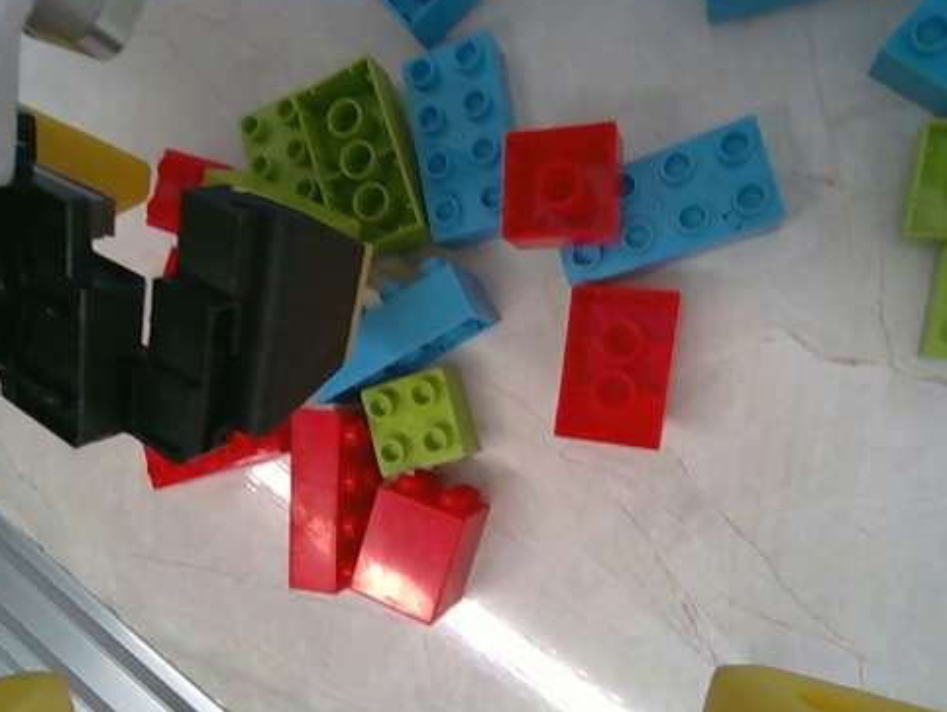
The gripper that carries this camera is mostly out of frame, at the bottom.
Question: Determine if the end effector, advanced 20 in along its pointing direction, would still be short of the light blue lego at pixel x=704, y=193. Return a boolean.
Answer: False

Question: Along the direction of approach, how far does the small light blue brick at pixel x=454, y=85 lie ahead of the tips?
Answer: 21.1 cm

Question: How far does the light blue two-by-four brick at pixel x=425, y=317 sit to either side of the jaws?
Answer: 1.4 cm right

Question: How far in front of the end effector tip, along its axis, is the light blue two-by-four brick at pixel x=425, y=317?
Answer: 17.1 cm

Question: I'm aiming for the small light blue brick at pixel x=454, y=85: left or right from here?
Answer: Right

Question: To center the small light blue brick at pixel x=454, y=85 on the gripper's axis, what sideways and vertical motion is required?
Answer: 2.4 cm right, then 5.9 cm up

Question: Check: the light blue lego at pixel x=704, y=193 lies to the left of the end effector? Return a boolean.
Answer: False

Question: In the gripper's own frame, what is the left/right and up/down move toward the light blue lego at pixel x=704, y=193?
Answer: 9.5 cm right, then 3.2 cm up

